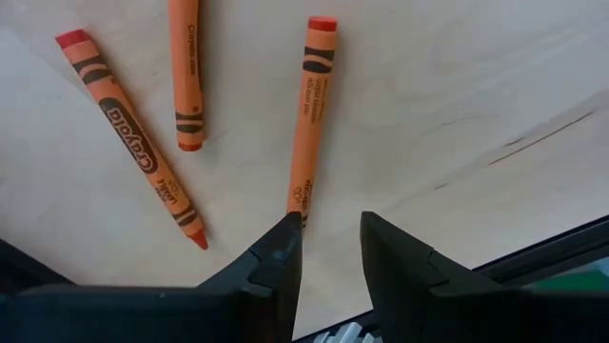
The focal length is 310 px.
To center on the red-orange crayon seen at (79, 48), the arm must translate left.
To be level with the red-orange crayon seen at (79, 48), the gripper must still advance 0.6 centimetres.
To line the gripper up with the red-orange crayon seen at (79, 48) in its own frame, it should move 8.1 centimetres left and 6.0 centimetres up.
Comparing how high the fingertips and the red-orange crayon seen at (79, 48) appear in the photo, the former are lower.
